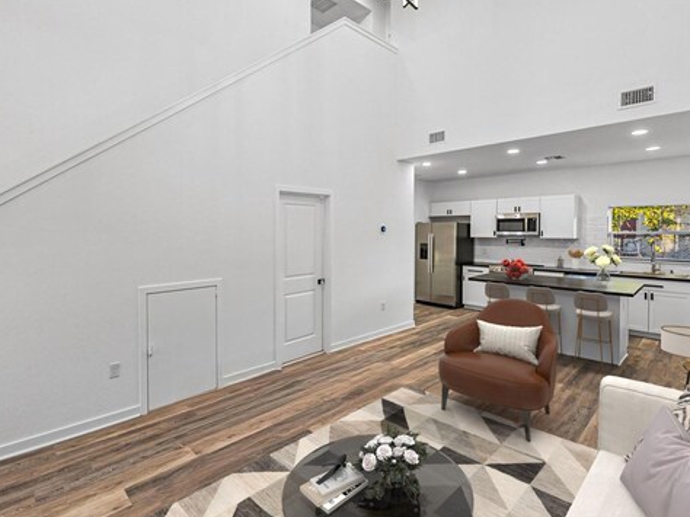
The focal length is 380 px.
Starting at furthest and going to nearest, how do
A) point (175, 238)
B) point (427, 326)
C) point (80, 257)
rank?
point (427, 326), point (175, 238), point (80, 257)

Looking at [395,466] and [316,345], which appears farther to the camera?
[316,345]

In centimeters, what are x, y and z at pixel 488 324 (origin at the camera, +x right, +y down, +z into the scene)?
(124, 56, 349)

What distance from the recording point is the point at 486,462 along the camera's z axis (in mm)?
2742

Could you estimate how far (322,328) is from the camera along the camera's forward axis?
504 centimetres

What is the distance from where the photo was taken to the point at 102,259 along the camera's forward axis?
9.99 feet

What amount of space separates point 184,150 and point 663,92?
184 inches

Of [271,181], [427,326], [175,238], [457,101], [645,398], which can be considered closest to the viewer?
[645,398]

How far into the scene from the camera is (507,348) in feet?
10.9

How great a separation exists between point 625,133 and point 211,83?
4701 millimetres

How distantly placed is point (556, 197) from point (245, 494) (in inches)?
260

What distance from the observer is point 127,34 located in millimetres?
3242

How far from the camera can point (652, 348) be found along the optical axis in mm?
5384

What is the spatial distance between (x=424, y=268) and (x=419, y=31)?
173 inches

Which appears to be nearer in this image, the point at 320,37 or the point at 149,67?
the point at 149,67

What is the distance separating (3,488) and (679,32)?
6632mm

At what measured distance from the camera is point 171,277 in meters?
3.49

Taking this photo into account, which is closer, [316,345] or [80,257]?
[80,257]

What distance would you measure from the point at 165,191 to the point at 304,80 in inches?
90.5

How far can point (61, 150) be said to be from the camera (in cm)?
287

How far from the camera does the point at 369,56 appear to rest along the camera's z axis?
5437 millimetres

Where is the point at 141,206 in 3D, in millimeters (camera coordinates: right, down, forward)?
(-1828, -474, 3240)

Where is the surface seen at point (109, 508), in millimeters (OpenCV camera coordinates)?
(-1395, 1467, 2203)
